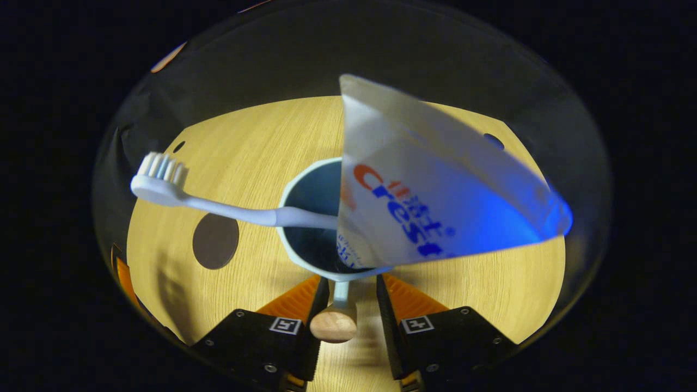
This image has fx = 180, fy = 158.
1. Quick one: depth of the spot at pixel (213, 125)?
About 27.0 centimetres.
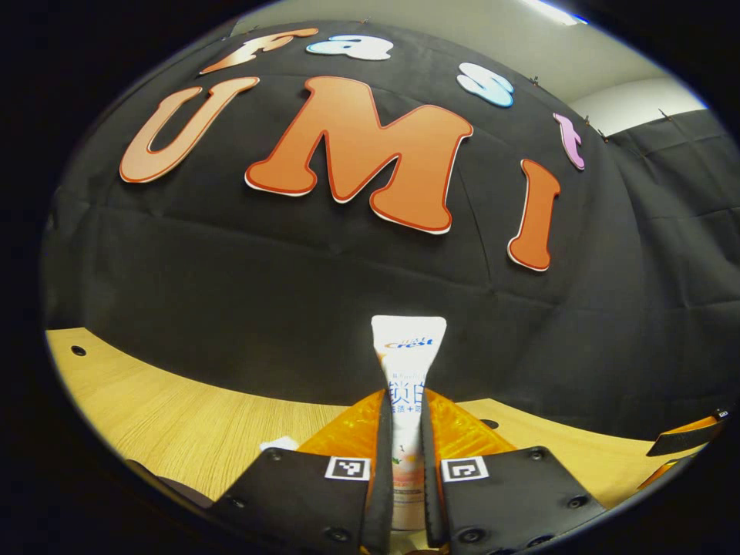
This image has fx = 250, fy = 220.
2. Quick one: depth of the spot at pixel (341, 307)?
About 39.1 centimetres.
